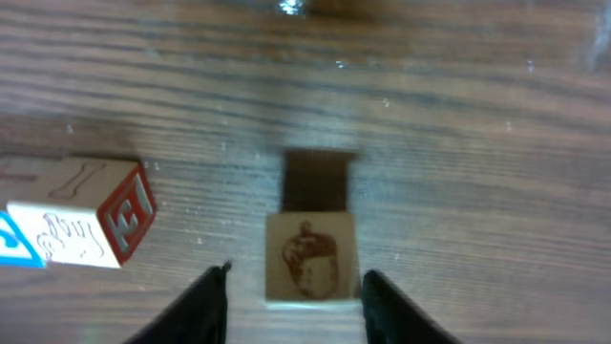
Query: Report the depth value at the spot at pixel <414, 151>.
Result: The spot at pixel <414, 151> is at a depth of 10.9 cm.
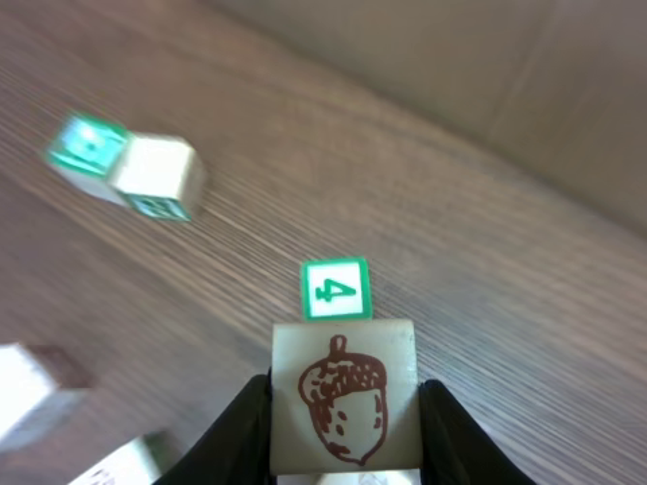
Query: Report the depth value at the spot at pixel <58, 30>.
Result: The spot at pixel <58, 30> is at a depth of 30.2 cm.
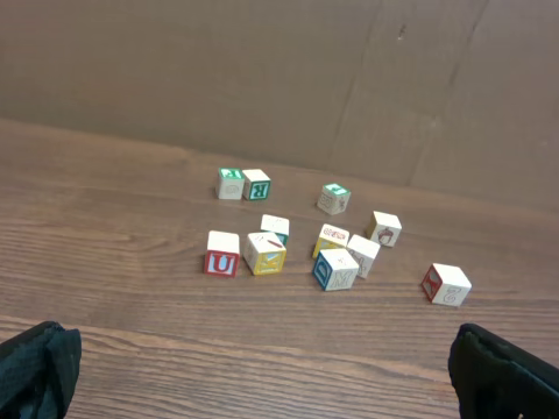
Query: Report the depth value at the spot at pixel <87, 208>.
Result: The spot at pixel <87, 208> is at a depth of 40.4 cm.
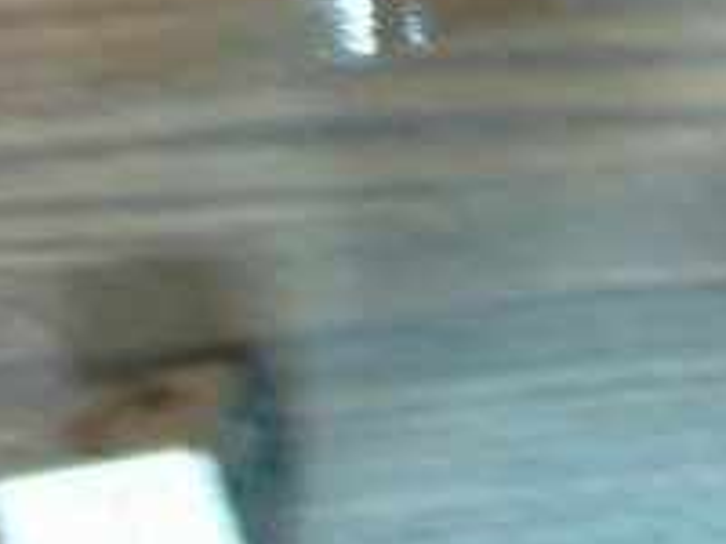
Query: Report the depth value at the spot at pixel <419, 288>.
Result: The spot at pixel <419, 288> is at a depth of 19.2 cm.
